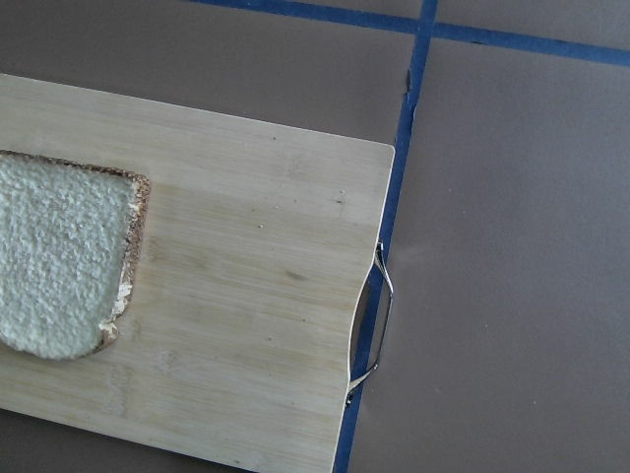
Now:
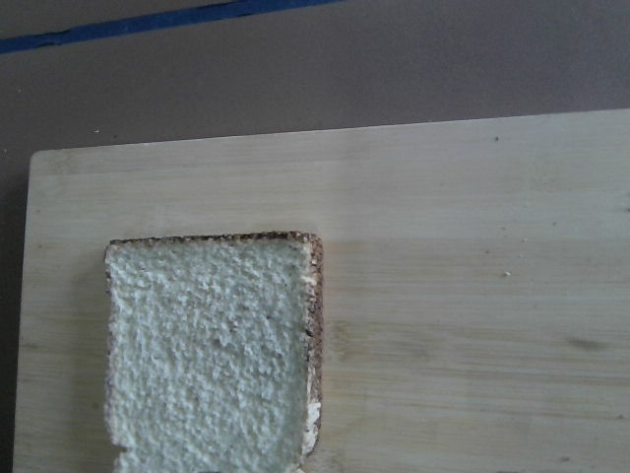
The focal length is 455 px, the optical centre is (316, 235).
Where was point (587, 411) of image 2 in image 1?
[286, 313]
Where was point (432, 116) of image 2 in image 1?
[242, 111]
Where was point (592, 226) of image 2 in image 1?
[315, 207]
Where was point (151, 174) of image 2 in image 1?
[35, 106]
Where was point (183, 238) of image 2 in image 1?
[51, 161]
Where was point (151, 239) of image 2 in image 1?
[27, 156]
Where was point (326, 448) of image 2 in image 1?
[132, 314]
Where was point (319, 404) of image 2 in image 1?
[130, 286]
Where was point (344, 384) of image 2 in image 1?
[149, 277]
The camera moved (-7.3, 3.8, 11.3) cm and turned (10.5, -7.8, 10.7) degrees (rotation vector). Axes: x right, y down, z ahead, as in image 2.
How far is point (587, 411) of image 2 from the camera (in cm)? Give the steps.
In image 1: (286, 313)
Lens distortion: small
Corrected for the turn = (286, 313) rotated by (-10.5, 7.8, -10.7) degrees = (372, 401)
Parallax in x = 372 - 587 = -215 px
Pixels from centre = 372 - 316 = 56 px
Depth = (focal length · move right - pixels from centre · move ahead) / parallax = (455 · (-7.3) - 56 · 11.3) / (-215) = (-3321.5 - 632.8) / (-215) = -3954.3 / (-215) = 18.4 cm
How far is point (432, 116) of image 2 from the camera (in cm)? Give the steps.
In image 1: (242, 111)
Lens distortion: small
Corrected for the turn = (242, 111) rotated by (-10.5, 7.8, -10.7) degrees = (293, 207)
Parallax in x = 293 - 432 = -139 px
Pixels from centre = 293 - 316 = -23 px
Depth = (focal length · move right - pixels from centre · move ahead) / parallax = (455 · (-7.3) - (-23) · 11.3) / (-139) = (-3321.5 - (-259.9)) / (-139) = -3061.6 / (-139) = 22.0 cm
